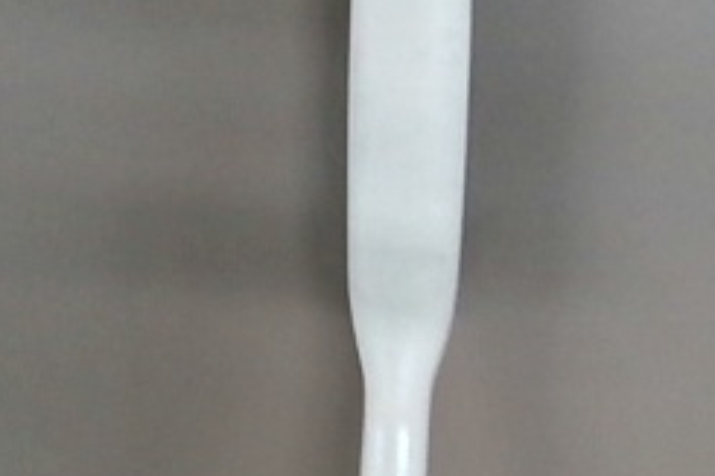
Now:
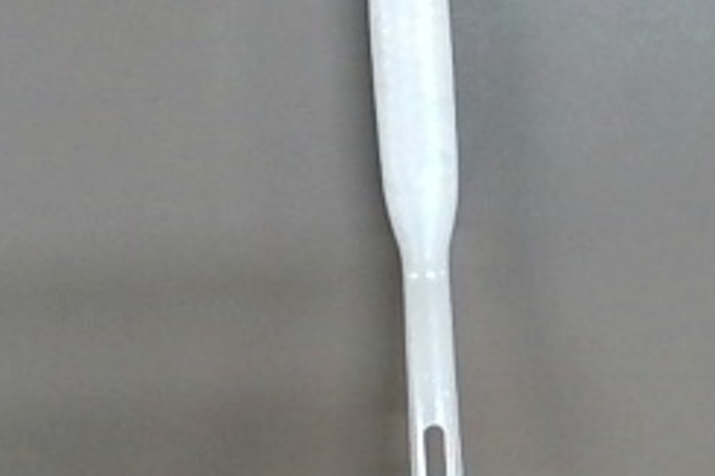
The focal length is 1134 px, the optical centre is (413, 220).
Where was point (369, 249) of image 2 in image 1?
[329, 330]
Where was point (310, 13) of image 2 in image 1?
[274, 4]
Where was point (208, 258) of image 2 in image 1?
[110, 320]
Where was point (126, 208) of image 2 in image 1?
[3, 242]
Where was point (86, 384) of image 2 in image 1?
out of view
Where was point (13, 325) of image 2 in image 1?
out of view
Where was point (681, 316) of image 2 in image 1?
out of view
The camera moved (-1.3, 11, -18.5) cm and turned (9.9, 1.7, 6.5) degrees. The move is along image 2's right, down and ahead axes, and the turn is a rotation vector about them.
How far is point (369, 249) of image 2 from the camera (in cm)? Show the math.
Same point in image 1: (329, 330)
Lens distortion: small
With the camera's turn undone = (329, 330) rotated by (-9.9, -1.7, -6.5) degrees = (317, 545)
Parallax in y = 545 - 249 = 296 px
Pixels from centre = 545 - 220 = 325 px
Depth = (focal length * move down - pixels from centre * move ahead) / parallax = (1134 * 11 - 325 * (-18.5)) / 296 = (12474 - (-6012.5)) / 296 = 18486.5 / 296 = 62.5 cm
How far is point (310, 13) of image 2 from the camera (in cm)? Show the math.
Same point in image 1: (274, 4)
Lens distortion: small
With the camera's turn undone = (274, 4) rotated by (-9.9, -1.7, -6.5) degrees = (230, 220)
Parallax in y = 220 - 13 = 207 px
Pixels from centre = 220 - 220 = 0 px
Depth = (focal length * move down - pixels from centre * move ahead) / parallax = (1134 * 11 - 0 * (-18.5)) / 207 = (12474 - 0) / 207 = 12474 / 207 = 60.3 cm
